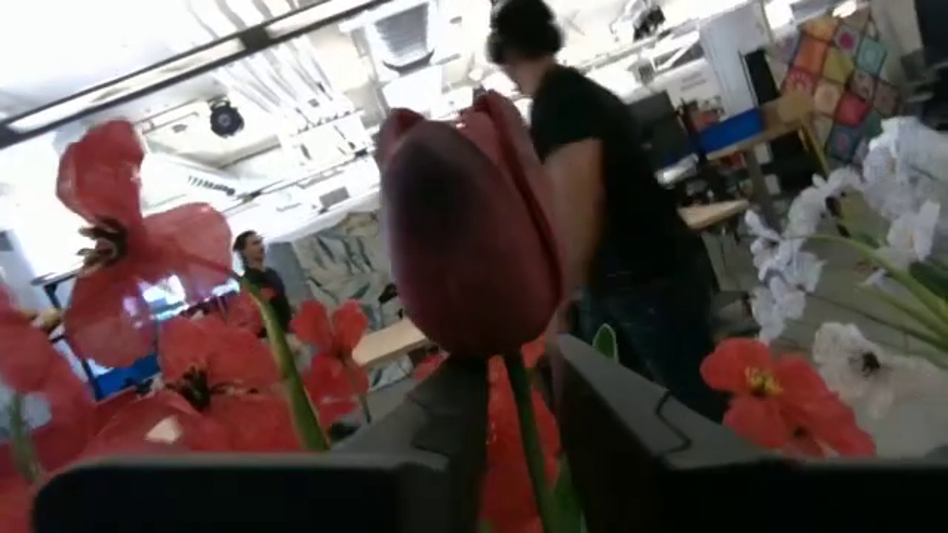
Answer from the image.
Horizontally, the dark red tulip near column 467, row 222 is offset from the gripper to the left.
